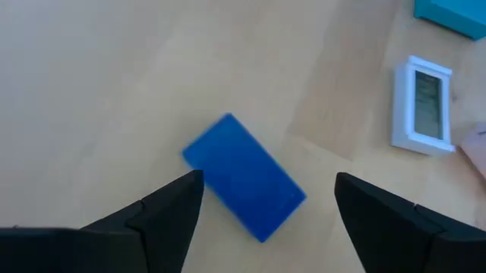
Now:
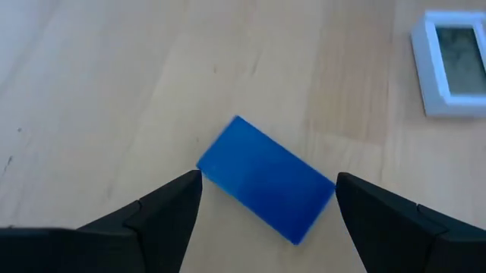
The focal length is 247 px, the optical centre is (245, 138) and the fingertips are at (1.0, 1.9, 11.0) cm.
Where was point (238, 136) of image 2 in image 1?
[227, 133]
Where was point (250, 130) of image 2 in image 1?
[239, 130]
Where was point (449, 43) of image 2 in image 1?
[421, 88]
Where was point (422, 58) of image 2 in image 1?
[399, 94]
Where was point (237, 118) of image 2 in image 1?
[228, 116]
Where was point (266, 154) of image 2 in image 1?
[250, 155]
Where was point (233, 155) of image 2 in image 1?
[220, 149]
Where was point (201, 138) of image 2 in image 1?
[188, 128]
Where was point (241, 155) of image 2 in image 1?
[227, 150]
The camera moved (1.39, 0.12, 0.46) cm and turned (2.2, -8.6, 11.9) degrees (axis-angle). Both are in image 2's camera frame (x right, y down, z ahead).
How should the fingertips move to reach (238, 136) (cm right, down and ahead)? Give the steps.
Same point in image 1: (227, 133)
Lens distortion: small
Corrected for the turn = (227, 133) rotated by (-2.2, 8.6, -11.9) degrees = (264, 142)
Shift in x = 264 - 238 = 26 px
Pixels from centre = 264 - 245 = 19 px
Depth = (focal length * move right - pixels from centre * move ahead) / shift = (247 * 1.39 - 19 * 0.46) / 26 = (343.33 - 8.74) / 26 = 334.59 / 26 = 12.9 cm
Right of the camera = (x - centre x) * depth / focal length = (238 - 245) * 12.9 / 247 = -0.4 cm
Down from the camera = (y - centre y) * depth / focal length = (136 - 138) * 12.9 / 247 = -0.1 cm
Offset = (right, down, depth) - fingertips = (-0.4, -0.1, 12.9) - (1.0, 1.9, 11.0) = (-1.4, -2.0, 1.9) cm
If I closed now, would that point be between the fingertips? no
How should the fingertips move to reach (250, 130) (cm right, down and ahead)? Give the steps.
Same point in image 1: (239, 130)
Lens distortion: small
Corrected for the turn = (239, 130) rotated by (-2.2, 8.6, -11.9) degrees = (275, 137)
Shift in x = 275 - 250 = 25 px
Pixels from centre = 275 - 245 = 30 px
Depth = (focal length * move right - pixels from centre * move ahead) / shift = (247 * 1.39 - 30 * 0.46) / 25 = (343.33 - 13.8) / 25 = 329.53 / 25 = 13.2 cm
Right of the camera = (x - centre x) * depth / focal length = (250 - 245) * 13.2 / 247 = 0.3 cm
Down from the camera = (y - centre y) * depth / focal length = (130 - 138) * 13.2 / 247 = -0.4 cm
Offset = (right, down, depth) - fingertips = (0.3, -0.4, 13.2) - (1.0, 1.9, 11.0) = (-0.7, -2.3, 2.2) cm
If I closed now, would that point be between the fingertips? no
